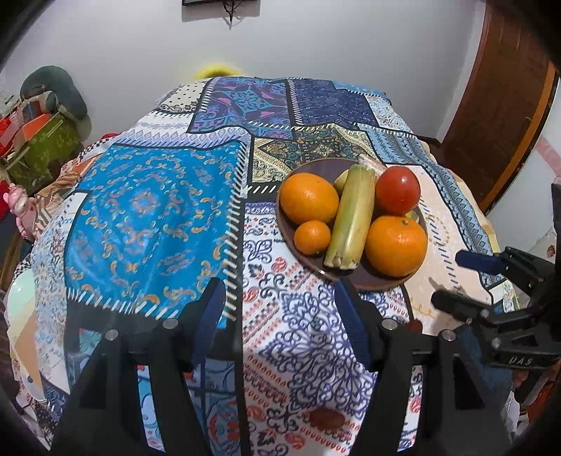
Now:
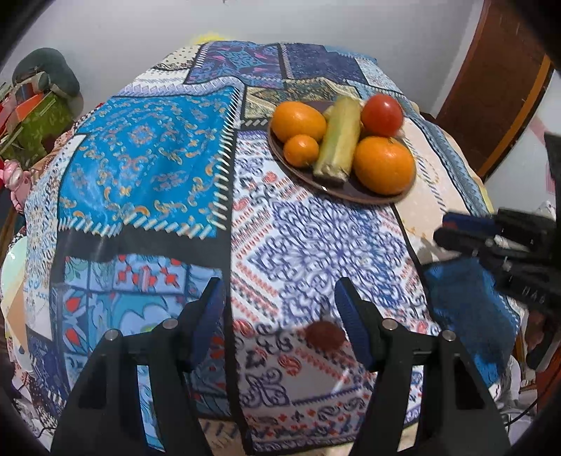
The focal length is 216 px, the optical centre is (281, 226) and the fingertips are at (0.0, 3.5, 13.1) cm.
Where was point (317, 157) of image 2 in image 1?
[328, 245]
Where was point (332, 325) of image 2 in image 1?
[333, 409]
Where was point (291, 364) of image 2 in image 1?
[296, 440]
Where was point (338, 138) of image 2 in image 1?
[351, 224]
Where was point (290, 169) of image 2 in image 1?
[299, 256]
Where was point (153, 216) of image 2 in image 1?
[163, 304]
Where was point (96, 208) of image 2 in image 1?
[104, 283]
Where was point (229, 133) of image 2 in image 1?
[236, 206]
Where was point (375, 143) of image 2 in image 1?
[389, 227]
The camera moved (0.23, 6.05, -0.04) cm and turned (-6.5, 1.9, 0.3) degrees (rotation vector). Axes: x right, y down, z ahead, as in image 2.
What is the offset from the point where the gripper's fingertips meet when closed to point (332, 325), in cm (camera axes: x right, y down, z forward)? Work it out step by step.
Same point in image 1: (333, 409)
Lens distortion: too large to triangulate
Depth ≈ 13.9 cm
Right of the camera ≈ 3.6 cm
Down from the camera ≈ 7.1 cm
From the fingertips = (right, down, depth) − fingertips = (3.6, 7.1, 13.9) − (0.0, 3.5, 13.1) = (3.6, 3.6, 0.8) cm
Between the fingers? no
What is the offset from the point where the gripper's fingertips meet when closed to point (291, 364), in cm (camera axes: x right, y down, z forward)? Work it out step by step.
Same point in image 1: (296, 440)
Lens distortion: too large to triangulate
Depth ≈ 12.1 cm
Right of the camera ≈ 0.6 cm
Down from the camera ≈ 9.1 cm
From the fingertips = (right, down, depth) − fingertips = (0.6, 9.1, 12.1) − (0.0, 3.5, 13.1) = (0.6, 5.6, -1.0) cm
Between the fingers? no
